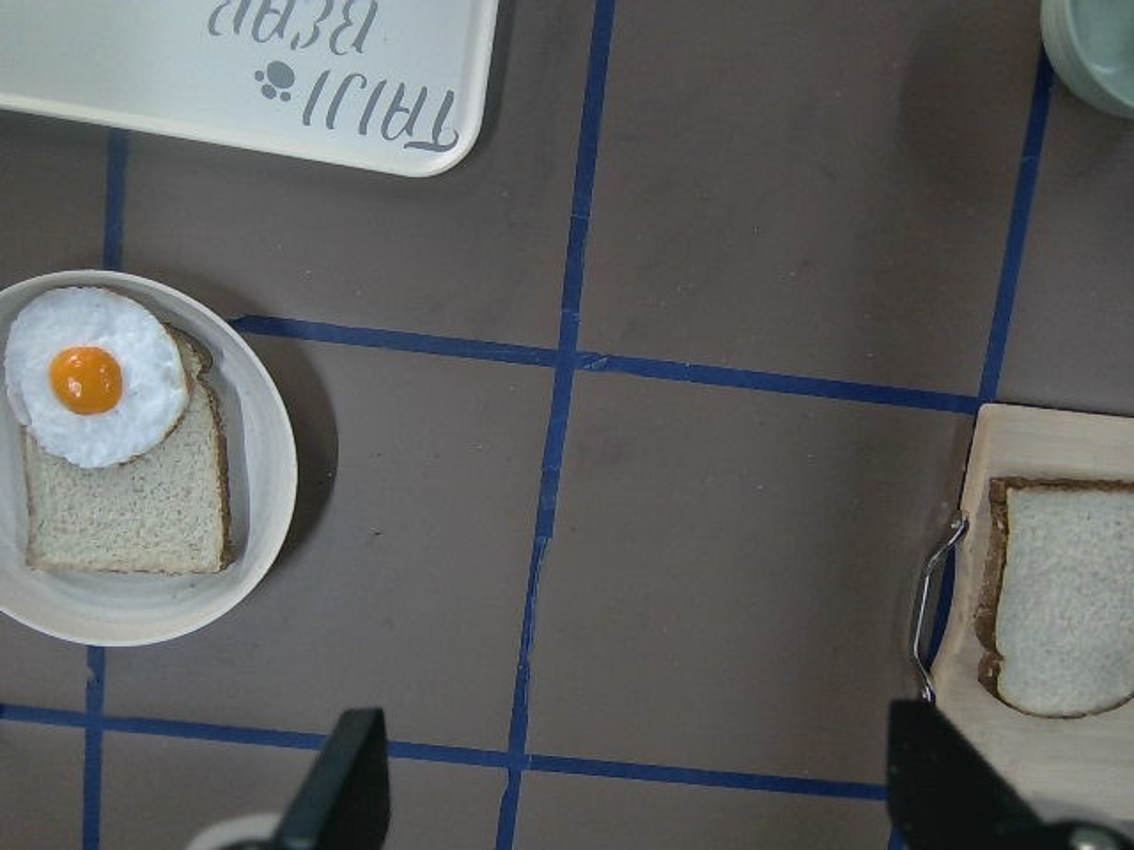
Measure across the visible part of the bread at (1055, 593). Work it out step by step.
Actual size ≈ 13.8 cm
Edge pixels: (1055, 480), (1055, 716)
Size in pixels = 716 - 480 = 236 px
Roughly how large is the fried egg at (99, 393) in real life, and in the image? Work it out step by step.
Actual size ≈ 9.1 cm
Edge pixels: (64, 290), (122, 461)
Size in pixels = √((122 - 64)² + (461 - 290)²) = 181 px
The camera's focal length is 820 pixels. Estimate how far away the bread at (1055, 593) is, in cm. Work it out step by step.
Distance from the camera = focal length · actual size / size in pixels = 820 · 13.8 / 236 = 47.9 cm
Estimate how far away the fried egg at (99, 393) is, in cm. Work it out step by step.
Distance from the camera = focal length · actual size / size in pixels = 820 · 9.1 / 181 = 41.2 cm
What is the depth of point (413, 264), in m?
0.44
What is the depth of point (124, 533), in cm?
44.3
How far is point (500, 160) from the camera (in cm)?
43.6
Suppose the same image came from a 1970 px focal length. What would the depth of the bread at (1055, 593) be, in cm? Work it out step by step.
Distance from the camera = focal length · actual size / size in pixels = 1970 · 13.8 / 236 = 115.2 cm
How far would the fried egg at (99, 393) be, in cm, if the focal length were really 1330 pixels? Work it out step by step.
Distance from the camera = focal length · actual size / size in pixels = 1330 · 9.1 / 181 = 66.9 cm
